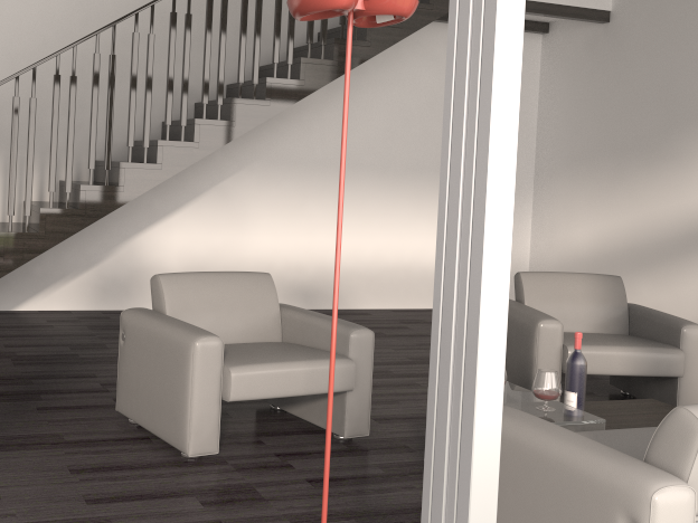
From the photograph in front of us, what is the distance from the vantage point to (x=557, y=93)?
9445mm

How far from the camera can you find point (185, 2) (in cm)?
814

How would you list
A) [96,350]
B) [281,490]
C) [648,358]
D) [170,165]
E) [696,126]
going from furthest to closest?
1. [696,126]
2. [170,165]
3. [96,350]
4. [648,358]
5. [281,490]

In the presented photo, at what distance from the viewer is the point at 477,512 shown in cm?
171

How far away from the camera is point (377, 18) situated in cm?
291

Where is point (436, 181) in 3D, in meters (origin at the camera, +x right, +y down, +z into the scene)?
(0.82, -0.75, 9.34)

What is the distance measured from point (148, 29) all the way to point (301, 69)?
4.73ft

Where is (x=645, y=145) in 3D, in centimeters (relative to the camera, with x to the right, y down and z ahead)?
(247, -97, 838)

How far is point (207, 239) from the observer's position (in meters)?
8.46

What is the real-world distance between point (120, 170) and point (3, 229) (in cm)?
93

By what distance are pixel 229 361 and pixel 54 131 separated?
3303mm

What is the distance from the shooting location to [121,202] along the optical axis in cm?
712

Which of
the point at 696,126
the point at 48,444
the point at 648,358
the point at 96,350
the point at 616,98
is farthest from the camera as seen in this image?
the point at 616,98

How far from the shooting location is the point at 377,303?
363 inches

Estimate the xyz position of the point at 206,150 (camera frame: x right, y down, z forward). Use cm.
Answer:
(-107, -83, 735)

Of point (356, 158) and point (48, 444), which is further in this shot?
point (356, 158)

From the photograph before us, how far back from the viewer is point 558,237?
944cm

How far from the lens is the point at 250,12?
839cm

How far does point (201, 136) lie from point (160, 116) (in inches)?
39.7

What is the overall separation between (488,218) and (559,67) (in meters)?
8.14

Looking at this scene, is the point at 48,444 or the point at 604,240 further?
the point at 604,240

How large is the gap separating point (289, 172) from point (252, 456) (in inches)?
183

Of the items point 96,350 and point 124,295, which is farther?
point 124,295
